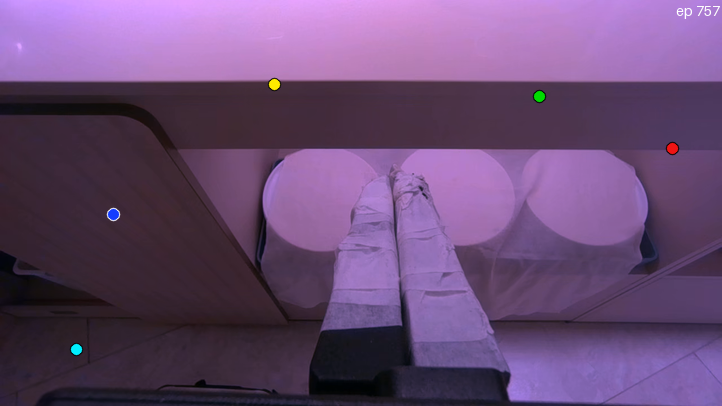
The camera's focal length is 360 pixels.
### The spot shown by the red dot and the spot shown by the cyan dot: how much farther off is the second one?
By about 634 mm.

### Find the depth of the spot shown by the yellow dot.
The depth is 301 mm.

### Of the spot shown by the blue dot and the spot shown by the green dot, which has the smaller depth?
The spot shown by the green dot, it seems.

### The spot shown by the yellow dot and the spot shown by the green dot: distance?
230 mm

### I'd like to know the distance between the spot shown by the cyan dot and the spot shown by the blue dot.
roughly 837 mm

